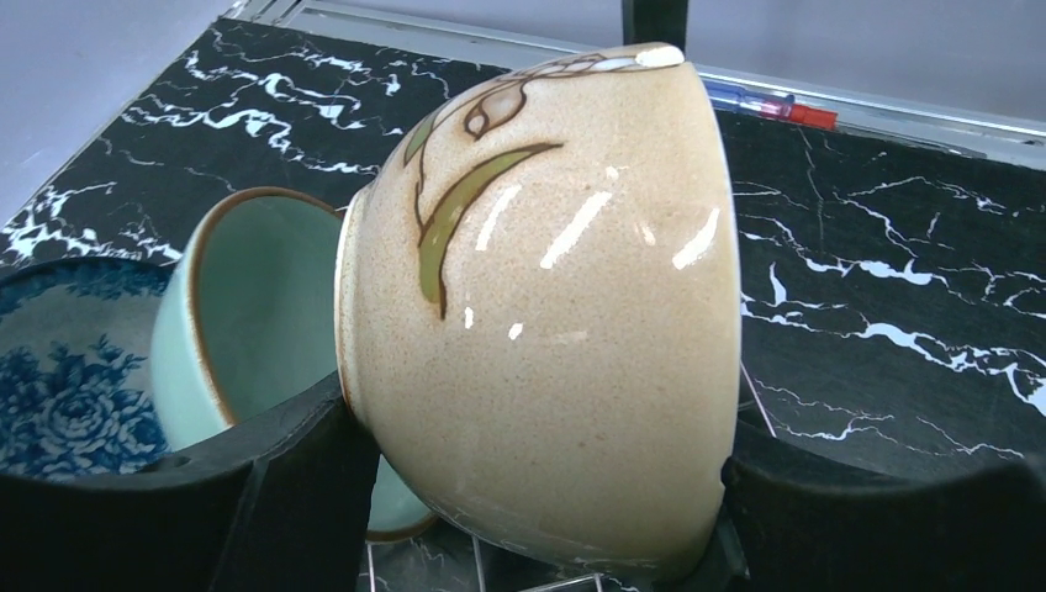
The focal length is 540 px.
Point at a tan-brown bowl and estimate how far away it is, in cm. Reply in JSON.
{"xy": [555, 308], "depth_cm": 7.4}
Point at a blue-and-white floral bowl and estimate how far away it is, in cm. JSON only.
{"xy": [68, 369], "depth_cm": 20.0}
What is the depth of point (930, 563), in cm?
4.3
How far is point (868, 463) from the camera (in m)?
0.21
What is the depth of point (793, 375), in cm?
23.4
